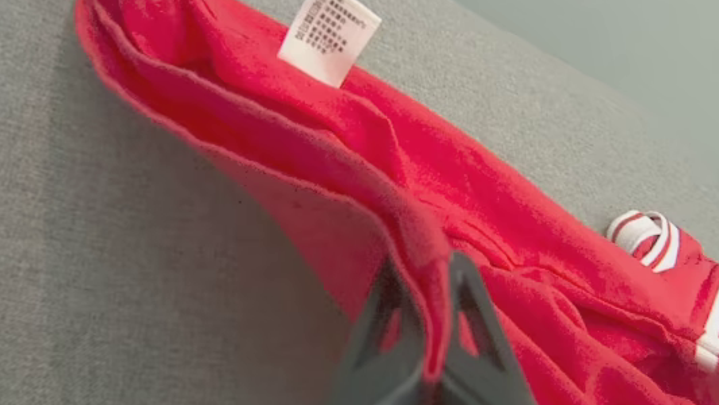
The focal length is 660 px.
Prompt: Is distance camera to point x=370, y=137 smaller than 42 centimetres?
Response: yes

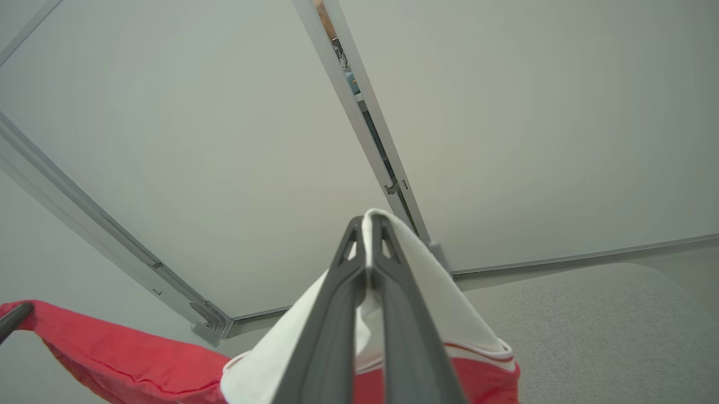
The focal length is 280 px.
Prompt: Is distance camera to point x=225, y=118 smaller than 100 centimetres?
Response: yes

